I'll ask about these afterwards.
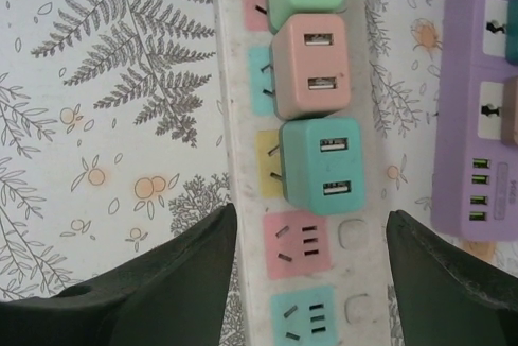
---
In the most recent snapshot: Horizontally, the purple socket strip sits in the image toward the right.
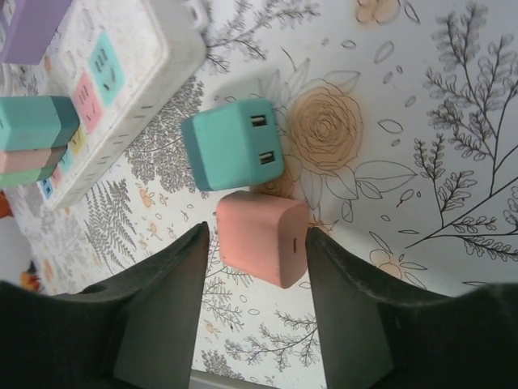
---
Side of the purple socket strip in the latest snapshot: left.
